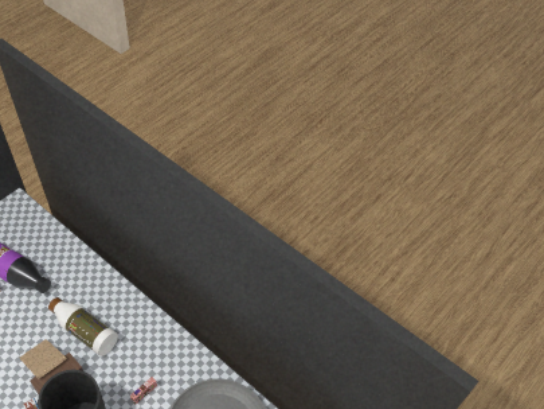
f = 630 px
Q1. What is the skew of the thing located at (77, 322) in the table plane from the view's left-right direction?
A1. 35°

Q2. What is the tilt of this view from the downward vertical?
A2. 40°

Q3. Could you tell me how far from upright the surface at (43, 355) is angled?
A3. 57°

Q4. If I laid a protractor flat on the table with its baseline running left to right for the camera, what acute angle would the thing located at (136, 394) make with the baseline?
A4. 47°

